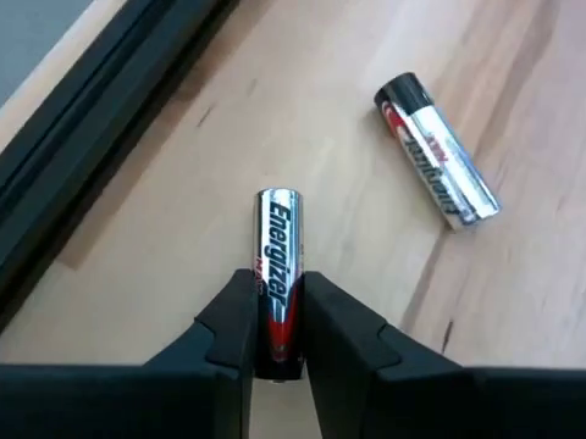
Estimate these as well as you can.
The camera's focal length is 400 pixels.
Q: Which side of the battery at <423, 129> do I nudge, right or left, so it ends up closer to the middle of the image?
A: right
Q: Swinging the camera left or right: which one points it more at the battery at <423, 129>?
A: right
